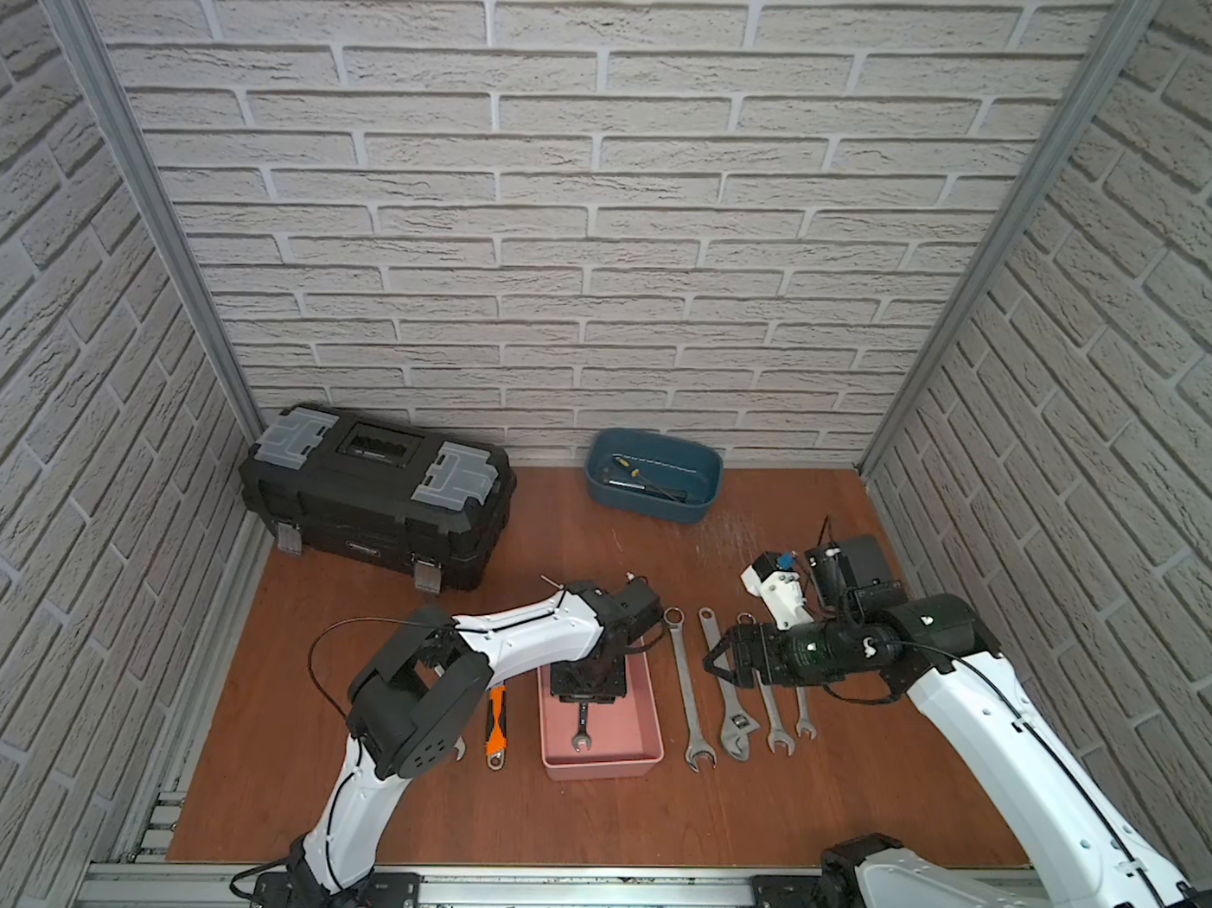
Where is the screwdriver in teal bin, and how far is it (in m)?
(622, 473), 1.208 m
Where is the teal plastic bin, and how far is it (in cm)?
(663, 474), 121.4 cm
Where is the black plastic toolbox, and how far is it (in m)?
(461, 495), 0.938 m
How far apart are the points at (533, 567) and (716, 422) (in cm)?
45.4
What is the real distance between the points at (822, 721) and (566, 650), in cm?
49.7
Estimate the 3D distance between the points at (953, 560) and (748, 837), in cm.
57.3
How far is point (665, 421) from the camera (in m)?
1.19
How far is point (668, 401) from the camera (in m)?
1.16
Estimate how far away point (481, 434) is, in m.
1.22
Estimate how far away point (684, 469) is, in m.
1.22
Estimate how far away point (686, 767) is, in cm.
86.4
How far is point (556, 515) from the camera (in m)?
1.15
